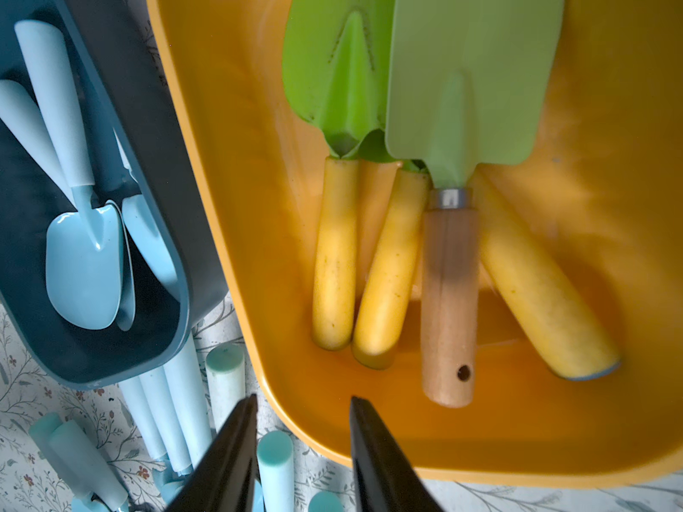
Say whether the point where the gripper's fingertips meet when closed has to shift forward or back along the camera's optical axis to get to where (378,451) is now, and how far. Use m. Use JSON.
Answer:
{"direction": "back", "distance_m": 0.023}

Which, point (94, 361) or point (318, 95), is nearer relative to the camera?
point (318, 95)

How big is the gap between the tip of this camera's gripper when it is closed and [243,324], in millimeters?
52

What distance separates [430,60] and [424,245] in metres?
0.069

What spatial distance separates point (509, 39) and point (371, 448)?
142mm

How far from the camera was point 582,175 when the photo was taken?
14.0cm

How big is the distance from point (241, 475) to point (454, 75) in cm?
14.7

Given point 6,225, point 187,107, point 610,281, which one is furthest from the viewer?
point 6,225

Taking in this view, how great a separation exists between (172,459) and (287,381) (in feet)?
0.538

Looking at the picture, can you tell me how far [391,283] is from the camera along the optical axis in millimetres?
148

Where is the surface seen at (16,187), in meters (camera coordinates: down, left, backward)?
(-0.048, 0.245, -0.186)

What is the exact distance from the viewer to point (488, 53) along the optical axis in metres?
0.118

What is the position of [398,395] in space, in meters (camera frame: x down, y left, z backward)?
(0.068, -0.028, -0.156)

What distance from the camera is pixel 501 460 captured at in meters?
0.125

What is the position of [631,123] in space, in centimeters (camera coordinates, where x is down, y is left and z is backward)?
(-4.3, -9.9, -11.2)

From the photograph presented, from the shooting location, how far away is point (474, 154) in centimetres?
12.8

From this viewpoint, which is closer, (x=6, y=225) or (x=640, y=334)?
(x=640, y=334)

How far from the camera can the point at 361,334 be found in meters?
0.163

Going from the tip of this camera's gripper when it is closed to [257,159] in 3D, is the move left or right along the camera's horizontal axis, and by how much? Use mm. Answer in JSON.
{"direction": "left", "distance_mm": 36}

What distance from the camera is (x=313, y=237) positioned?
0.583ft

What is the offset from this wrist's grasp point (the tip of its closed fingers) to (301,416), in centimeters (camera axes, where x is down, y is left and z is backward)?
(2.4, 0.9, -4.5)

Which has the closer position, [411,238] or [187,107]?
[187,107]

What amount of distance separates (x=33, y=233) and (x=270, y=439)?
0.228 meters

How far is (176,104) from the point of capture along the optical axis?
112mm

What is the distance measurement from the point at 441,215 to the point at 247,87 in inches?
4.78

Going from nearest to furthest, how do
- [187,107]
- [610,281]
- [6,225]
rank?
1. [187,107]
2. [610,281]
3. [6,225]

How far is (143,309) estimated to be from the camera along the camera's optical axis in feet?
0.686
